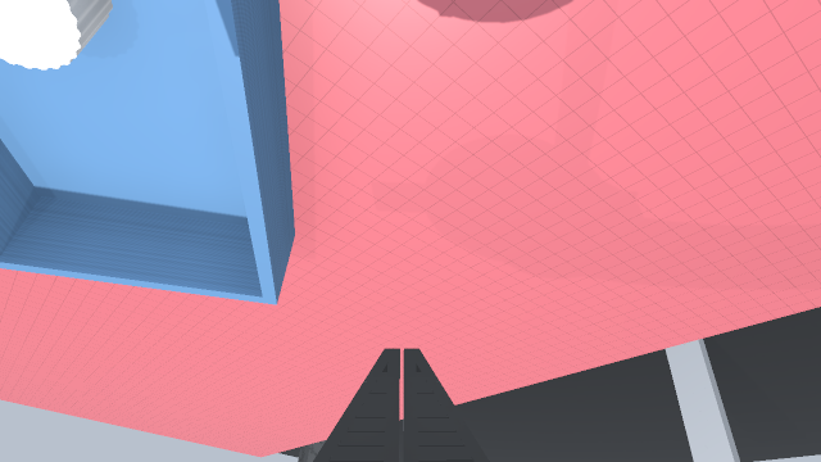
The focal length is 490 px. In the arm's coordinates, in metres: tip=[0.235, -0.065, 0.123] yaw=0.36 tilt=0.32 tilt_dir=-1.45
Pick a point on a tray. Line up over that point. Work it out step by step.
Tray: at (154, 153)
Going straight down, the gripper lands at: (424, 86)
Gap right in the image: about -0.127 m
Gap up in the image: about -0.044 m
Image right, in the arm's axes = (cos(yaw), sin(yaw)) = (cos(0.36), sin(0.36)) = (0.936, 0.352)
Image up, in the arm's axes = (-sin(yaw), cos(yaw)) = (-0.352, 0.936)
Move = gap right * image right + gap up * image up = -0.127 * (0.936, 0.352) + (-0.044) * (-0.352, 0.936) = (-0.103, -0.086) m
Goal = tip + move = (0.235, -0.065) + (-0.103, -0.086) = (0.132, -0.151) m
Distance to move = sqrt((-0.103)^2 + (-0.086)^2) = 0.134 m
Lined up already (within 0.02 m)? 0.134 >= 0.02, so no
